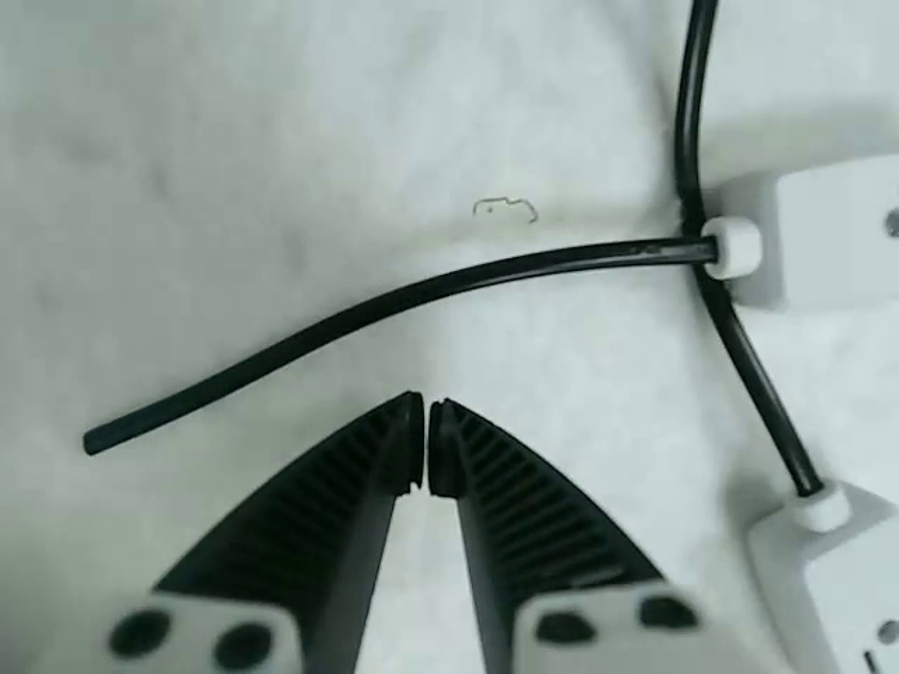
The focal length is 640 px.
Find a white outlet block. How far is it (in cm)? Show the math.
Location: (829, 246)
Opposite edges: (806, 170), (821, 308)
Span in pixels = √((821 − 806)² + (308 − 170)²) = 139 px
Real span ≈ 2.6 cm
Depth = focal length × real span ÷ span in pixels = 640 × 2.6 ÷ 139 = 12.0 cm
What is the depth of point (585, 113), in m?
0.132
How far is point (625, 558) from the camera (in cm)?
9.1
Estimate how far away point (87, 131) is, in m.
0.124
